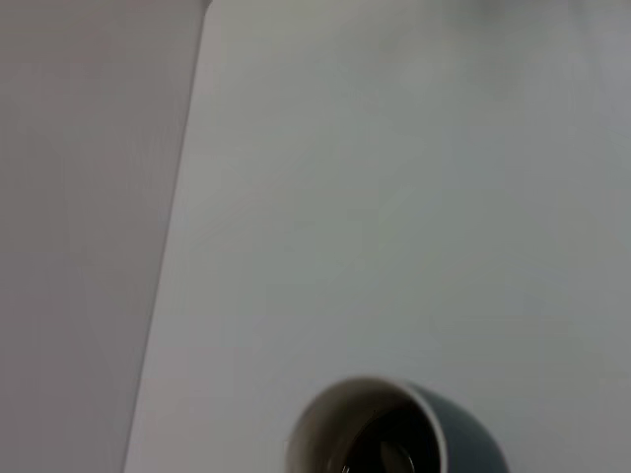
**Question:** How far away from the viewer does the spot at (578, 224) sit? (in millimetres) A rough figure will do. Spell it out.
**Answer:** Three hundred fifty-six millimetres.

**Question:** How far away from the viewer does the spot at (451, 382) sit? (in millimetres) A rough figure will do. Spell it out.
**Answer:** Three hundred fifty-two millimetres.

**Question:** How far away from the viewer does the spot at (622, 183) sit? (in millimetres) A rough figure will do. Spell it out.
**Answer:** Three hundred fifty-four millimetres.

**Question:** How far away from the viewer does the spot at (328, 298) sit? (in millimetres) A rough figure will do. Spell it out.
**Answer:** Four hundred twenty-seven millimetres.

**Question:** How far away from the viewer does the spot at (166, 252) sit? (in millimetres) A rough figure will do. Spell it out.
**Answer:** Five hundred forty-six millimetres.

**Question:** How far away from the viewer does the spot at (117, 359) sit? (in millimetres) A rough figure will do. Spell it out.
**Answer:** Four hundred seventy-nine millimetres.

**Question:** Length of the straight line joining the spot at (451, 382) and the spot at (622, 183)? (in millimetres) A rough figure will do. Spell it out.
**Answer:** One hundred fifty-three millimetres.

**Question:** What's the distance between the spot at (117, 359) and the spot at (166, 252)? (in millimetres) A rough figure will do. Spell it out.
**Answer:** One hundred nine millimetres.

